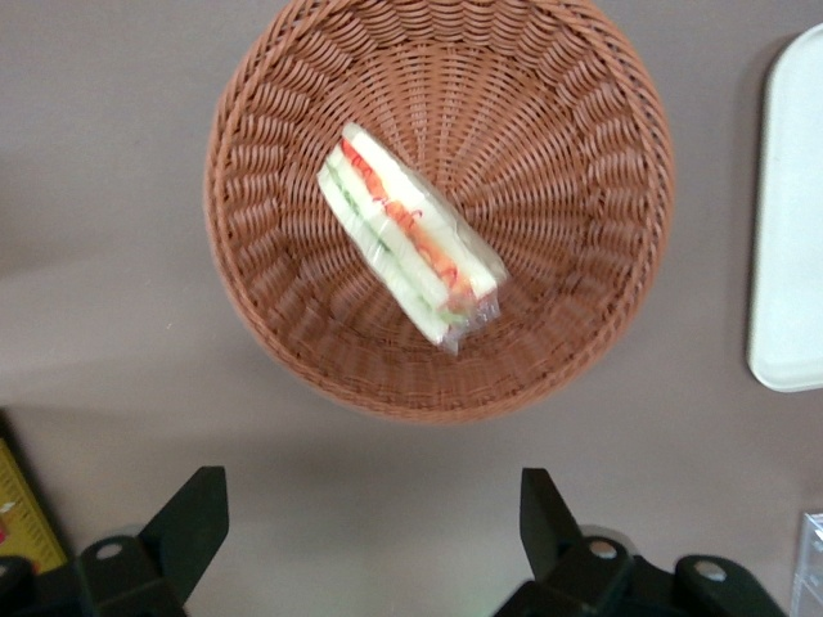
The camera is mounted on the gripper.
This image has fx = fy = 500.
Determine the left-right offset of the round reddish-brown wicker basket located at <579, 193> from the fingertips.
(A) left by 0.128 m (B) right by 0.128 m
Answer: (B)
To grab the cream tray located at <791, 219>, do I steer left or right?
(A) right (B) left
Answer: (A)
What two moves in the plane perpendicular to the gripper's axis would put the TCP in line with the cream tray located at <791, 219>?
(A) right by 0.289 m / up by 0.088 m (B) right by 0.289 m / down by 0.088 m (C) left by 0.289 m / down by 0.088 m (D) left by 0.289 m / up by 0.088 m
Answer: (A)
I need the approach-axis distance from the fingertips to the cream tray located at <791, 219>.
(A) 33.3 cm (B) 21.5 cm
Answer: (B)
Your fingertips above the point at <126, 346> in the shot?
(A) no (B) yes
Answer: (A)
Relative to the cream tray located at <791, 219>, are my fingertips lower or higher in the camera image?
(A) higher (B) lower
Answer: (B)
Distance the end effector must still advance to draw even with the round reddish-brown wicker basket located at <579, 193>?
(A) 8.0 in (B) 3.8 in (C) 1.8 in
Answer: (A)
